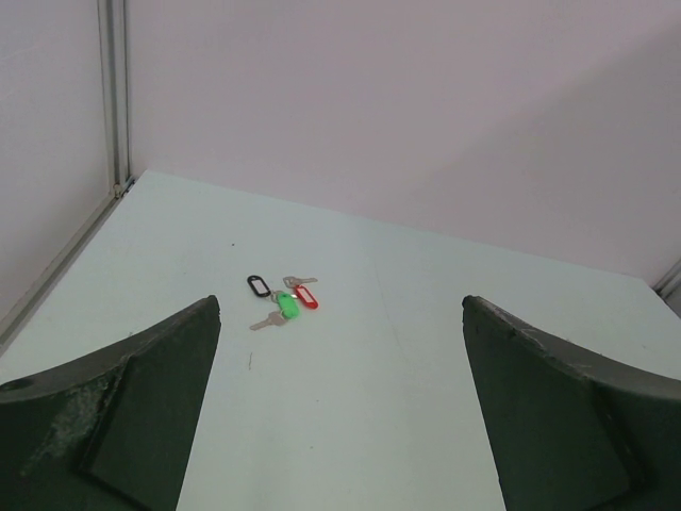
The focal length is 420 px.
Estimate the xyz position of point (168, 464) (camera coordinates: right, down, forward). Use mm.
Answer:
(-46, 54, 107)

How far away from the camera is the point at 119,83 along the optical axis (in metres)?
0.64

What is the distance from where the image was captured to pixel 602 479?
0.07 meters

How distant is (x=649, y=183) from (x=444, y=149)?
41.3 cm

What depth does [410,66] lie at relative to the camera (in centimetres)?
64.8

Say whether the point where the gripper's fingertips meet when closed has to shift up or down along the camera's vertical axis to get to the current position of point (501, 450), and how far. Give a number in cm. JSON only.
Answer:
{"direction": "down", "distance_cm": 3.6}

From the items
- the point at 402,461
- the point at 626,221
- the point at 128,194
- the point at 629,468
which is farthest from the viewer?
the point at 626,221

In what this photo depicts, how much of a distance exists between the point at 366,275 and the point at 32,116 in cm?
48.2

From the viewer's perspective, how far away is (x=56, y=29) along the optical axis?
478 mm

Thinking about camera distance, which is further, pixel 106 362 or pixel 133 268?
pixel 133 268

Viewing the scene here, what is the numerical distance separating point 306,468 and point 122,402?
370 mm

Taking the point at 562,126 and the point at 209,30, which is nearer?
the point at 209,30

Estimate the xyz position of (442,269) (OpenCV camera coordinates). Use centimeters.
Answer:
(17.6, 2.0, 75.3)

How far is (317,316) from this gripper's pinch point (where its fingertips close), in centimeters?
43.6

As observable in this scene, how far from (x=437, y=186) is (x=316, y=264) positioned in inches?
11.19

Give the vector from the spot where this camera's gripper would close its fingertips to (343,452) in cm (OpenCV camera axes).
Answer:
(0.0, 18.5, 28.3)

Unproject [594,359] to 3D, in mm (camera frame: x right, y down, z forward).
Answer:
(57, 23, 94)

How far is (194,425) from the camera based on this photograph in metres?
0.13

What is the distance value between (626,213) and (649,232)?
0.08 metres

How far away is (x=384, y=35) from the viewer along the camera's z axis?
620 millimetres

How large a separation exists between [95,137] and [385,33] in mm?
466

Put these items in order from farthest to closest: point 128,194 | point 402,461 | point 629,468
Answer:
point 128,194 > point 402,461 > point 629,468

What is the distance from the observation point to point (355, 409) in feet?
1.57

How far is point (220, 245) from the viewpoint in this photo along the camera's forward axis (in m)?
0.64

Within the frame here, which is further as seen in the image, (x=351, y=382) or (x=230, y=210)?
(x=230, y=210)

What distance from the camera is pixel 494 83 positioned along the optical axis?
66.5 centimetres

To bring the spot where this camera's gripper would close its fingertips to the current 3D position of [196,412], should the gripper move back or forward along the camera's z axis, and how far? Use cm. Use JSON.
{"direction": "back", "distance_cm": 2.2}
